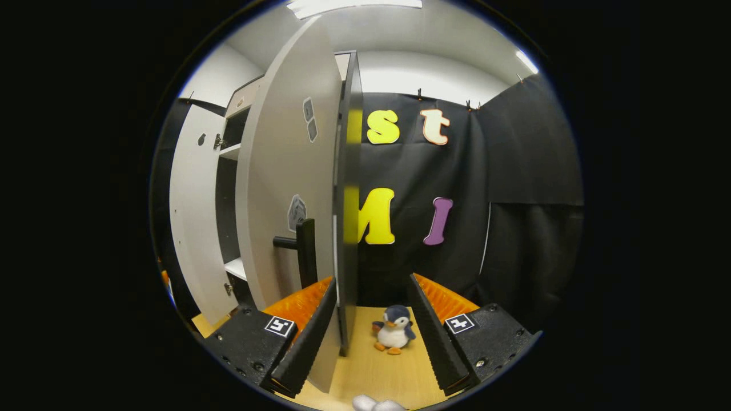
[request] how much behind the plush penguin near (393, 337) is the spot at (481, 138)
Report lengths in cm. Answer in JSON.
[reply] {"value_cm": 31}
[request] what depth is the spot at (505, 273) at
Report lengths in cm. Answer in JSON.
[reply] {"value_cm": 66}
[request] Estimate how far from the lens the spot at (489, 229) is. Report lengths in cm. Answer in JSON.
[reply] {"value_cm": 84}
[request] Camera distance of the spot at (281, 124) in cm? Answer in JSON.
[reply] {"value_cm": 14}
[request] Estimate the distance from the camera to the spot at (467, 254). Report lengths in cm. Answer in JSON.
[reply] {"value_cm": 88}
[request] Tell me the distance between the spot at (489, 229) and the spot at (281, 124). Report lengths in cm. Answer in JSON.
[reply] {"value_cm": 111}
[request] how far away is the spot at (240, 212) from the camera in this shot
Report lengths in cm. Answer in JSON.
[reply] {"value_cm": 12}
